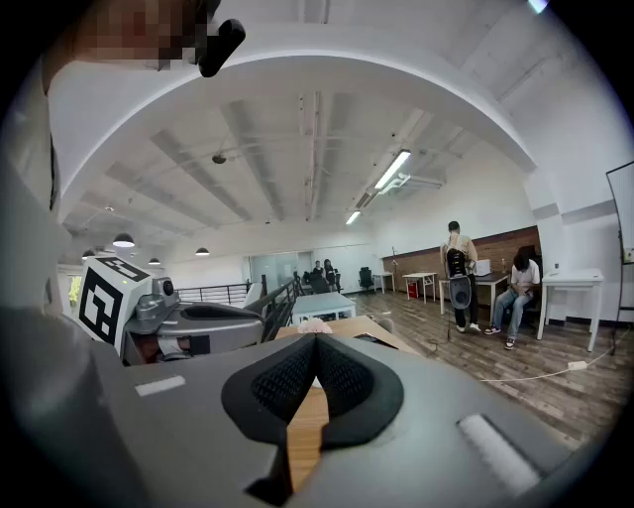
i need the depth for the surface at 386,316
317.4 centimetres.
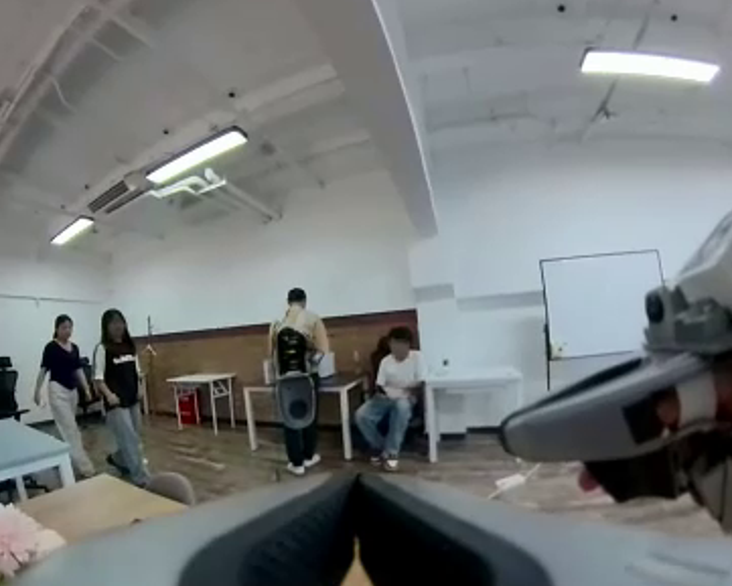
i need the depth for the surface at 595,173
298.9 centimetres.
